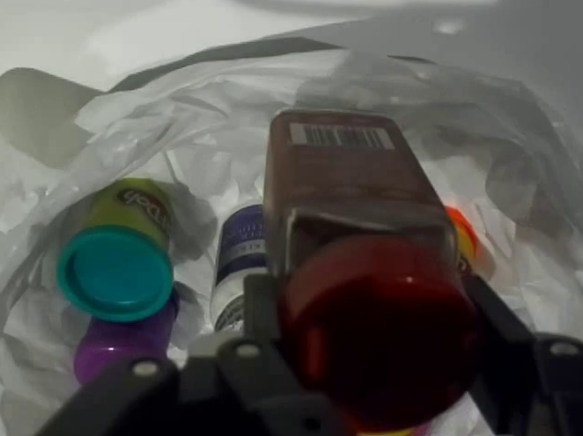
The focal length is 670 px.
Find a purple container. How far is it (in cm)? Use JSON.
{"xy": [131, 340], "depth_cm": 32.0}
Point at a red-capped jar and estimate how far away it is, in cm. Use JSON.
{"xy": [360, 235], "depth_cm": 16.1}
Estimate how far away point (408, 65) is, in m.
0.245
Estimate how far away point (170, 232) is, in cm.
31.9
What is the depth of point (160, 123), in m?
0.245
